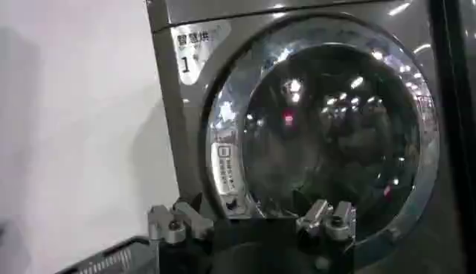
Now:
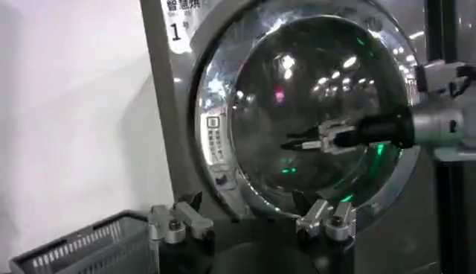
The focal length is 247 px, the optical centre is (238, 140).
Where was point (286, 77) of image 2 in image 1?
[294, 100]
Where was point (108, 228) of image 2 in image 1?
[118, 255]
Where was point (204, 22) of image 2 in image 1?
[213, 54]
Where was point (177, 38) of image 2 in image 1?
[187, 70]
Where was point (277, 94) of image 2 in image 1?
[286, 118]
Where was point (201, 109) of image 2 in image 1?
[212, 137]
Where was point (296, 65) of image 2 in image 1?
[303, 89]
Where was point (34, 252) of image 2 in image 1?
out of view
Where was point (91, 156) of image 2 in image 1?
[103, 182]
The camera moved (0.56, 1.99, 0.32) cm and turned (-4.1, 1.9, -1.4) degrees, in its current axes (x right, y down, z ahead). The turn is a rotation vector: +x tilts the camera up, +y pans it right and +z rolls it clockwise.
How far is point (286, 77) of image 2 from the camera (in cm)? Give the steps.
Same point in image 1: (294, 100)
Lens distortion: small
With the camera's turn undone = (294, 100) rotated by (4.1, -1.9, 1.4) degrees = (287, 83)
Disparity in y = 83 − 77 = 6 px, too small to triangulate
Estimated depth ≈ 54.7 cm
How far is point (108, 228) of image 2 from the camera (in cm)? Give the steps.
Same point in image 1: (118, 255)
Lens distortion: small
With the camera's turn undone = (118, 255) rotated by (4.1, -1.9, 1.4) degrees = (109, 233)
Disparity in y = 233 − 228 = 5 px, too small to triangulate
Estimated depth ≈ 95.3 cm
